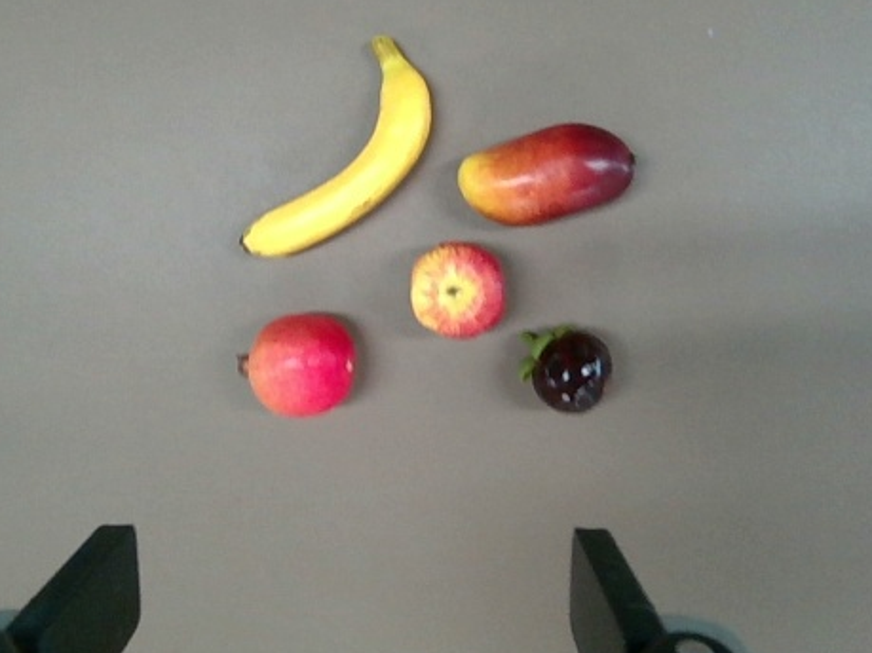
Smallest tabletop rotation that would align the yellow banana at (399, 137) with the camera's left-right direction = 56°
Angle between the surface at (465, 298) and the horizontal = 3°
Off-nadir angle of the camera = 9°
